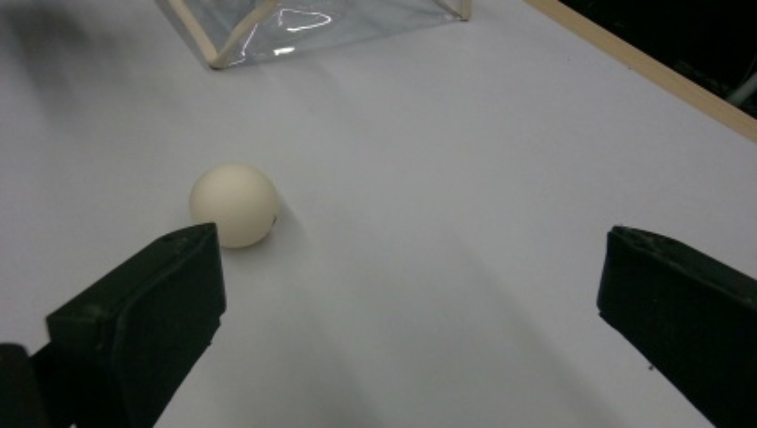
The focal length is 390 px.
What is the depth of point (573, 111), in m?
0.301
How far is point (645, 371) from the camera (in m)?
0.179
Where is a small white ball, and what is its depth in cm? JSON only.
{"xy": [232, 198], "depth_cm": 16.9}
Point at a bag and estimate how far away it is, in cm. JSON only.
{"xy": [243, 31], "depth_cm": 26.6}
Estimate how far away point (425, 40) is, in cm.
34.2
